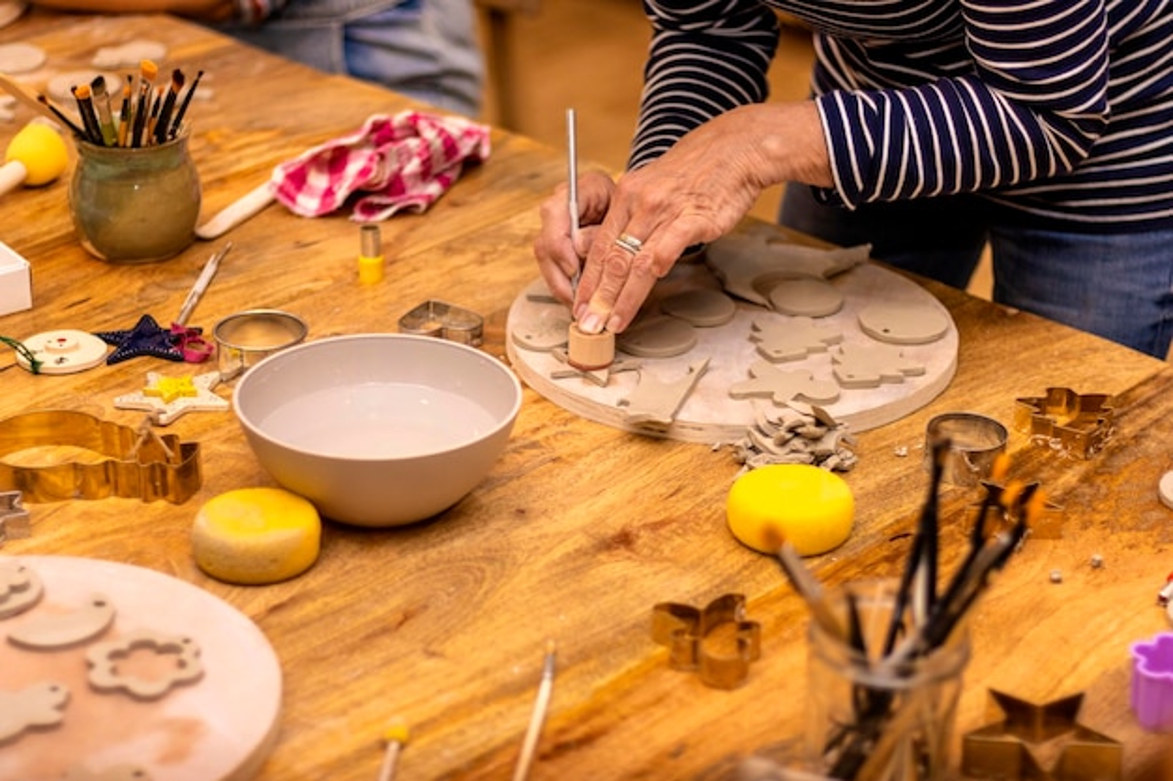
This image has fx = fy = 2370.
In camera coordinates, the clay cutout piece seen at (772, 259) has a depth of one hundred sixty-seven centimetres.
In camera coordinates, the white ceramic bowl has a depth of one hundred forty-four centimetres.
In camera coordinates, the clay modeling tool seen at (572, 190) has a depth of one hundred fifty-eight centimetres.
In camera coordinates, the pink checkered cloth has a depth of one hundred seventy-eight centimetres.
